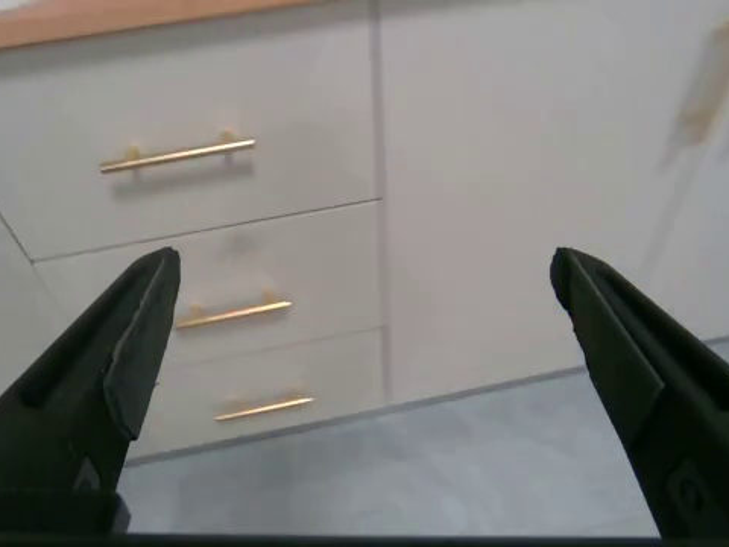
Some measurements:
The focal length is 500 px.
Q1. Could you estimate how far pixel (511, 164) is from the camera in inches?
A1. 26.5 inches

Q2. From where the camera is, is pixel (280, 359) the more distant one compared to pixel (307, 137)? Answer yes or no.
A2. yes

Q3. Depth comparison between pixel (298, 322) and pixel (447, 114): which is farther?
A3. pixel (298, 322)

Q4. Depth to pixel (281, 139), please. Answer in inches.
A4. 22.1 inches

